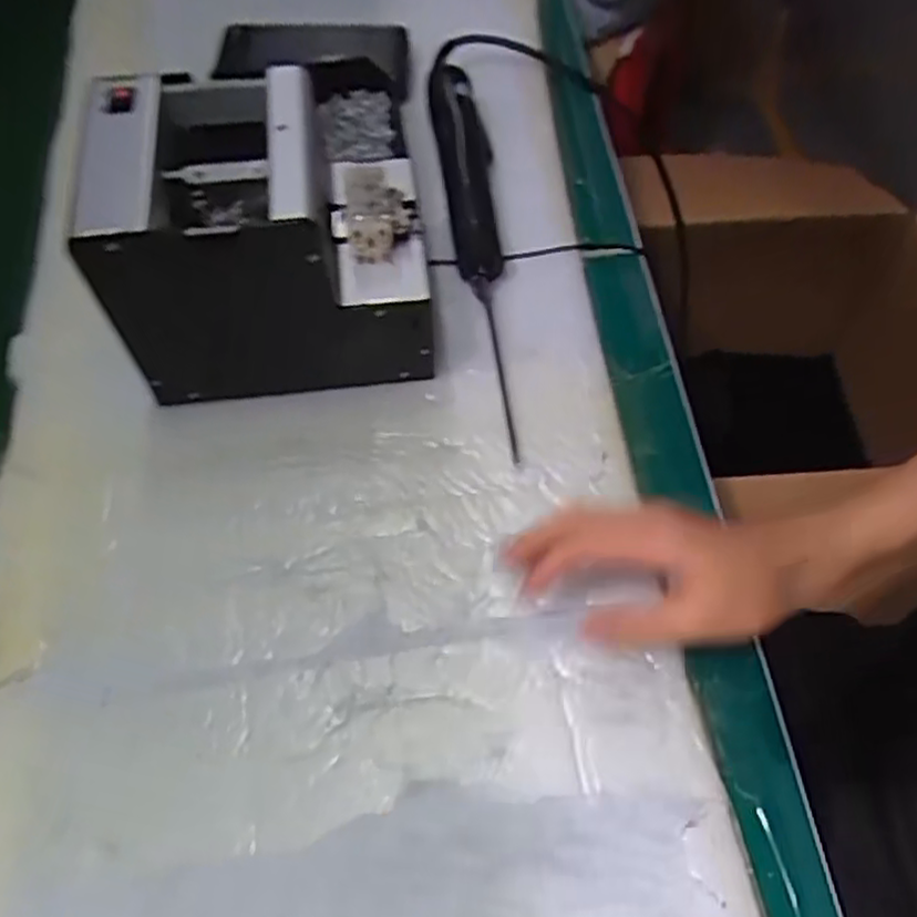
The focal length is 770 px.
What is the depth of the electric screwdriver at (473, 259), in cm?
54.4
